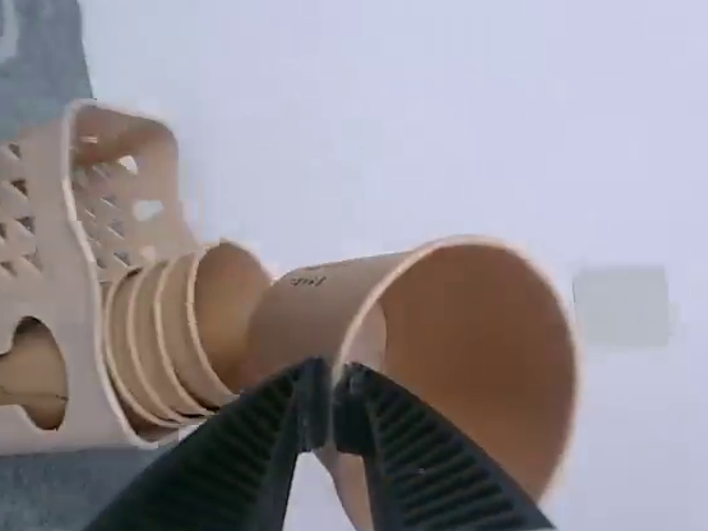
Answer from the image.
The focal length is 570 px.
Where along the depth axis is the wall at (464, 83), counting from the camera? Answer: 0.383 m
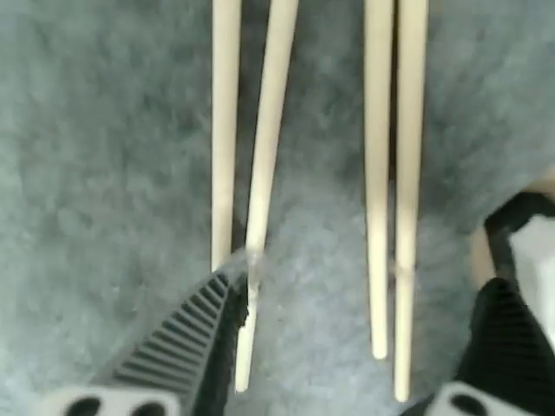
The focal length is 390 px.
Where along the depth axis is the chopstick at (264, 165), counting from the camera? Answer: 0.110 m
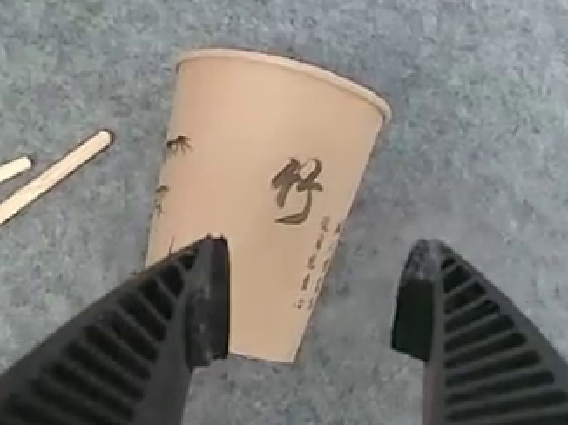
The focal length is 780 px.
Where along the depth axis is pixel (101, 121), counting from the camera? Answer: 0.283 m
